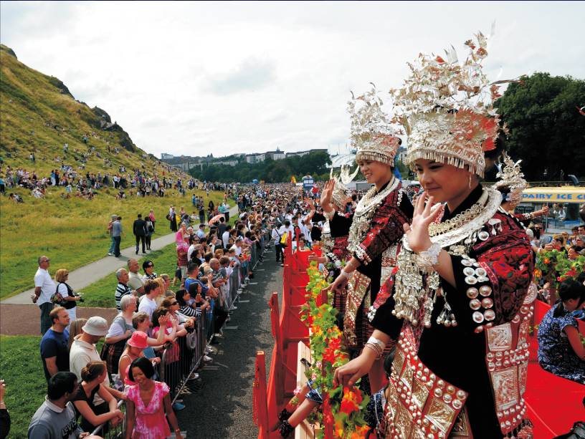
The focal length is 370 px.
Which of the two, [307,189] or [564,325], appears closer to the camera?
[564,325]

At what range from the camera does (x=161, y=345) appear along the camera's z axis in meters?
5.52

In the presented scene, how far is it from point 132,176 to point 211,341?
163 ft

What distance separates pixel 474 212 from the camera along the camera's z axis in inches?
80.8

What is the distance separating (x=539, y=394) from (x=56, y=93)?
96046 mm

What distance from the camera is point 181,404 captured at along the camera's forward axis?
5.81 m

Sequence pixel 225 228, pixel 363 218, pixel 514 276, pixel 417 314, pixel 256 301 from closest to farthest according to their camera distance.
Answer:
pixel 514 276 → pixel 417 314 → pixel 363 218 → pixel 256 301 → pixel 225 228

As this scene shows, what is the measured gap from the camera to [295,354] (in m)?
5.81

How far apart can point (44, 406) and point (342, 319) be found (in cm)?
319

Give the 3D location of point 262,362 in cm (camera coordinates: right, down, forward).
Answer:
(-23, 109, 284)

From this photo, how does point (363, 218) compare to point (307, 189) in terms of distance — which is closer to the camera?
point (363, 218)

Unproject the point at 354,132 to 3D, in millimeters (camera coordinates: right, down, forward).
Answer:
(679, -957, 4074)

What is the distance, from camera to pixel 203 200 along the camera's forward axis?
42219 millimetres

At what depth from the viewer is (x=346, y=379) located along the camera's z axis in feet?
7.50

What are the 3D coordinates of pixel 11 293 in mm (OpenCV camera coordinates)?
(-9634, 2559, 12781)

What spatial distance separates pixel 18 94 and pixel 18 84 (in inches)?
272

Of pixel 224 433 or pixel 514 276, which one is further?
pixel 224 433

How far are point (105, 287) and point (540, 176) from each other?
39782mm

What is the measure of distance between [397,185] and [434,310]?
2.08 m

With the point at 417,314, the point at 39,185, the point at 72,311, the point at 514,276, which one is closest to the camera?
the point at 514,276

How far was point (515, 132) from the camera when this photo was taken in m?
34.5

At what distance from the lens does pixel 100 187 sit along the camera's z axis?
38.2m

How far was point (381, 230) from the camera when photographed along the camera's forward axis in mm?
3541
